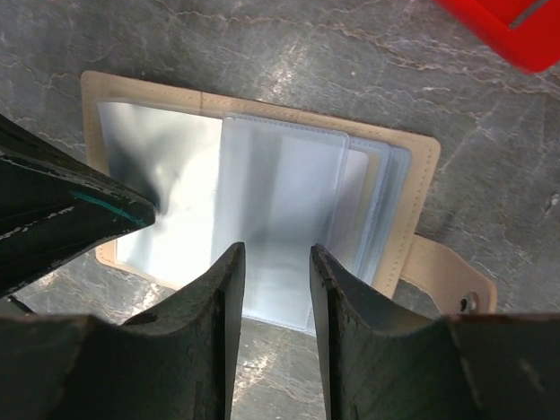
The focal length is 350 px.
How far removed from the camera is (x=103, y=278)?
207mm

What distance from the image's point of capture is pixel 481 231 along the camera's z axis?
14.4 cm

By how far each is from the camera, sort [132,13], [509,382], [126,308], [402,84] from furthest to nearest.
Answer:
[126,308] > [132,13] > [402,84] > [509,382]

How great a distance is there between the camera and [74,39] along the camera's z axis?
168mm

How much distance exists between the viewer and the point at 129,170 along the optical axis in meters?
0.171

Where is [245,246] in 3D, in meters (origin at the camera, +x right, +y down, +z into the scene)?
(-0.016, 0.017, 0.165)

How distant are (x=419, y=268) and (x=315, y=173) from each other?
62 mm

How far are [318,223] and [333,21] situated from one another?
81 millimetres

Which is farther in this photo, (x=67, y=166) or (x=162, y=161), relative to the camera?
(x=162, y=161)

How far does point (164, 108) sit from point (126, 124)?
2.0 centimetres

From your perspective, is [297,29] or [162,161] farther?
[162,161]

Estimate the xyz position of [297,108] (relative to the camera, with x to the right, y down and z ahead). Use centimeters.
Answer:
(0.7, -4.3, 15.0)

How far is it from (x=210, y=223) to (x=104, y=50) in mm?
96

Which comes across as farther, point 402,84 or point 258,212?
point 258,212

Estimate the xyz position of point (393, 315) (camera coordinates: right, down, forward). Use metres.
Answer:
(0.024, 0.023, 0.075)

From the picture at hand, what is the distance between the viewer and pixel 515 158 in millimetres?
133

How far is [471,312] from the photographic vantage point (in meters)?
0.113

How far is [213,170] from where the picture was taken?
16.2 centimetres

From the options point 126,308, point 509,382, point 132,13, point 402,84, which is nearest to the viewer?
point 509,382

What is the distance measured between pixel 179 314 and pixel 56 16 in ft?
0.551

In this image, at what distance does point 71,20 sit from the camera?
0.165 m

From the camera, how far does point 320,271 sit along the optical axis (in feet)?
0.368

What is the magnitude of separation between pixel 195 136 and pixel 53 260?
0.258 feet
